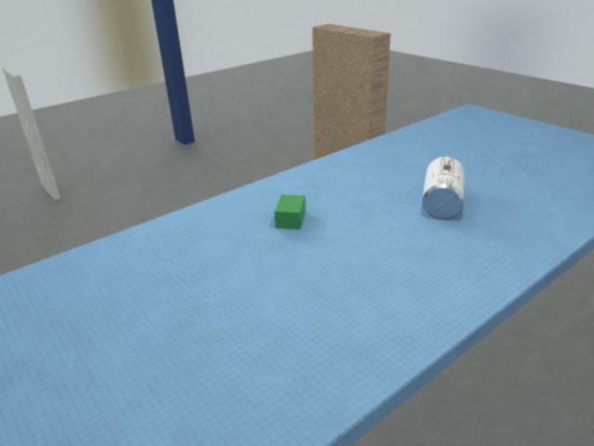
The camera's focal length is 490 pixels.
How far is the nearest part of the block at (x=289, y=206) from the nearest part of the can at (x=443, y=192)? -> ~19.8 cm
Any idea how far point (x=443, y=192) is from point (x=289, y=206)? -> ~25.3 cm
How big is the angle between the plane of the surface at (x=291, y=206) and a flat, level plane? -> ~0 deg
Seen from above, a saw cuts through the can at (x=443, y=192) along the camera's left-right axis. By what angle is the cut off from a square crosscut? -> ~18 deg
